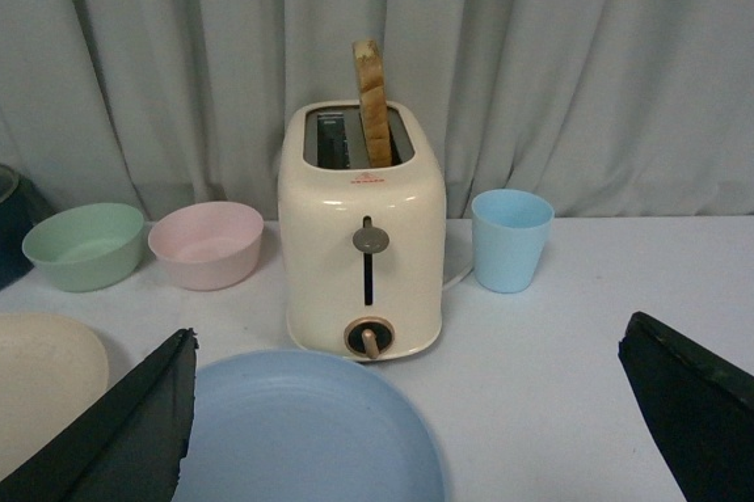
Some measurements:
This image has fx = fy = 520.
1. Going 500 millimetres along the direction the fingers point: short of the cream-beige plate near (11, 378) still?
Nope.
2. Which is more near to the fingers, the cream toaster or the blue plate near (302, 437)?
The cream toaster.
3. Is moving up or moving down in the wrist cam view what aims the gripper at the cream-beige plate near (11, 378)?
Down.
4. Could you work out how far sideways the hand must move to line up with the cream-beige plate near (11, 378) (millimetres)? Roughly is fine.
284 millimetres left.
